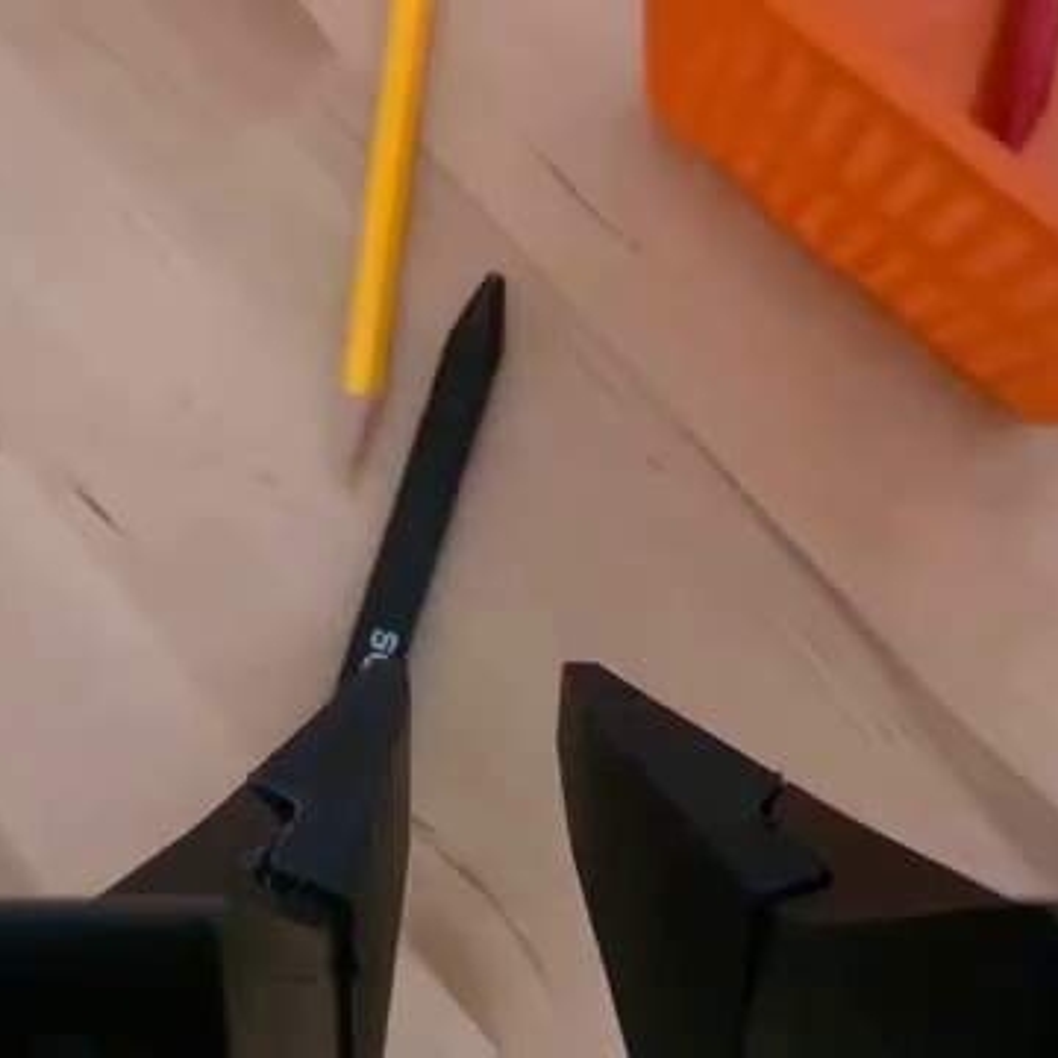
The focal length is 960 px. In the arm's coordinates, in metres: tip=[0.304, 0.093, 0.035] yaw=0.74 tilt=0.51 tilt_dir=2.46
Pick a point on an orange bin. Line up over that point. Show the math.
Orange bin: at (1000, 207)
Spot straight below the gripper: (496, 690)
Offset right in the picture ≈ 0.060 m
Offset up in the picture ≈ 0.057 m
Picture right, in the arm's axes = (cos(yaw), sin(yaw)) = (cos(0.74), sin(0.74)) = (0.738, 0.674)
Picture up, in the arm's axes = (-sin(yaw), cos(yaw)) = (-0.674, 0.738)
Move = offset right × picture right + offset up × picture up = 0.060 × (0.738, 0.674) + 0.057 × (-0.674, 0.738) = (0.006, 0.083) m
Goal = tip + move = (0.304, 0.093) + (0.006, 0.083) = (0.310, 0.176) m
Distance to move = √(0.006² + 0.083²) = 0.083 m
Lined up already (within 0.02 m)? 0.083 ≥ 0.02, so no
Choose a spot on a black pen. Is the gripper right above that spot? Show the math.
Black pen: at (427, 501)
Spot straight below the gripper: (496, 690)
Offset right in the picture ≈ -0.011 m
Offset up in the picture ≈ 0.031 m
Picture right, in the arm's axes = (cos(yaw), sin(yaw)) = (cos(0.74), sin(0.74)) = (0.738, 0.674)
Picture up, in the arm's axes = (-sin(yaw), cos(yaw)) = (-0.674, 0.738)
Move = offset right × picture right + offset up × picture up = -0.011 × (0.738, 0.674) + 0.031 × (-0.674, 0.738) = (-0.029, 0.015) m
Goal = tip + move = (0.304, 0.093) + (-0.029, 0.015) = (0.275, 0.108) m
Distance to move = √((-0.029)² + 0.015²) = 0.033 m
Lined up (within 0.02 m)? 0.033 ≥ 0.02, so no
